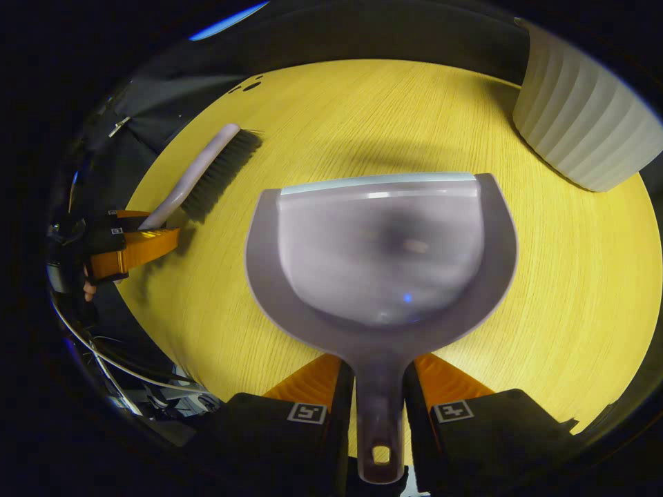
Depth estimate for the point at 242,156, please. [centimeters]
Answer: 25.9 cm
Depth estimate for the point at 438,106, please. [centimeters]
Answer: 20.5 cm
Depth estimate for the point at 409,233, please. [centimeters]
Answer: 15.9 cm
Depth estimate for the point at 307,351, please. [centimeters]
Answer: 16.4 cm
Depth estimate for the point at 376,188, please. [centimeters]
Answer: 16.5 cm
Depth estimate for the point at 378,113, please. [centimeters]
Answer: 22.6 cm
